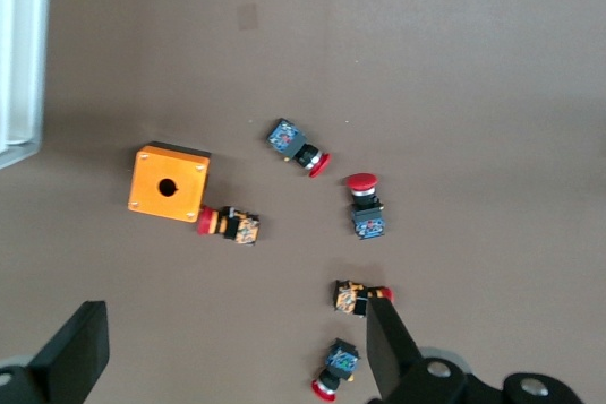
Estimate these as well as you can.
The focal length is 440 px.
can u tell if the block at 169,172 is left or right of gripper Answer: Going by the photo, left.
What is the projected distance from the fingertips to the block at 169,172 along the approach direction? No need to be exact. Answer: Roughly 33 centimeters ahead of the tips.
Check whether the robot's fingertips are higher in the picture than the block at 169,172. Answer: No.
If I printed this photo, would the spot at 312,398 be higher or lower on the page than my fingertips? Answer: In the photo, the spot at 312,398 appears lower than the fingertips.
